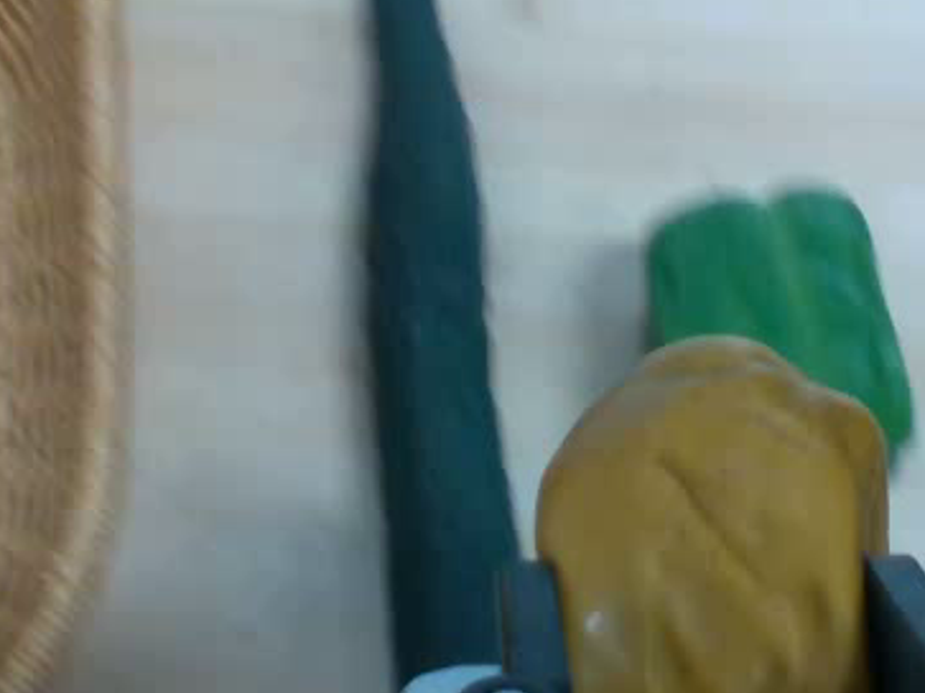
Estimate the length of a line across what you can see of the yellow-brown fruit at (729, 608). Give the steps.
Physical size ≈ 3.7 cm
Endpoints: (561, 608), (862, 608)
Size in the image = 862 − 561 = 301 px
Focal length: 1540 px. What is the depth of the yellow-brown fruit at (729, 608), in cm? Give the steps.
Depth = focal length × physical size ÷ size in the image = 1540 × 3.7 ÷ 301 = 18.9 cm
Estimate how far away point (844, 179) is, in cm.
46.2
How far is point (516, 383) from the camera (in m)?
0.444
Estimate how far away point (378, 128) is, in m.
0.450
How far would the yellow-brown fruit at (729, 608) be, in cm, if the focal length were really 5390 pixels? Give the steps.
Depth = focal length × physical size ÷ size in the image = 5390 × 3.7 ÷ 301 = 66.3 cm
